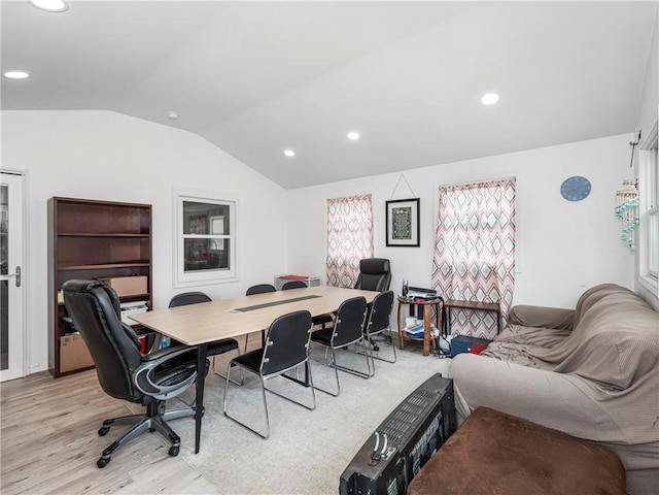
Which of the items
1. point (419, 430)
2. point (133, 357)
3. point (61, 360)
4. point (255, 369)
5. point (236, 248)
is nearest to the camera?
point (419, 430)

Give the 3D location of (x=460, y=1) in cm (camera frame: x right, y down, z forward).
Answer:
(83, -155, 205)

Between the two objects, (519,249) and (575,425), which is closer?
(575,425)

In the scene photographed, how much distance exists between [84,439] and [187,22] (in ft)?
9.64

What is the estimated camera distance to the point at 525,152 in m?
3.66

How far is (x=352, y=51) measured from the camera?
257 cm

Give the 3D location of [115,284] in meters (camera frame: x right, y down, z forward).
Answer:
(-2.36, 0.40, 3.57)

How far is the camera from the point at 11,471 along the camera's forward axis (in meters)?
1.92

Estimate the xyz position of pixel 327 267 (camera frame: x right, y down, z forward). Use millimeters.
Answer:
(-26, 339, 5469)

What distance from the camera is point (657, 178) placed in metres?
2.40

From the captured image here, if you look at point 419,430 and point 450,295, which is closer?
point 419,430

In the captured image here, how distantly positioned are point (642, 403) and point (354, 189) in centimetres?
417

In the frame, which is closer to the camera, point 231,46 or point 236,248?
point 231,46

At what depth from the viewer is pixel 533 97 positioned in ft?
9.30

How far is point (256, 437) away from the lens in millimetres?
2240

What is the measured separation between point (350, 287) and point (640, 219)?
347 centimetres

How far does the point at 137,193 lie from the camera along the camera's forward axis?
4062 millimetres

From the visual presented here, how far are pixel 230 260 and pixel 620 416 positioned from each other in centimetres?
474

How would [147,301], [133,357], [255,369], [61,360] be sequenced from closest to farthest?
1. [133,357]
2. [255,369]
3. [61,360]
4. [147,301]

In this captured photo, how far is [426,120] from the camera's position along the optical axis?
340 cm

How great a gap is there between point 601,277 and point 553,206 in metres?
0.85

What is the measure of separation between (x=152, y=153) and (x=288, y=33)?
8.92 ft

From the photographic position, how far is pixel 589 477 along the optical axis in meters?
1.16
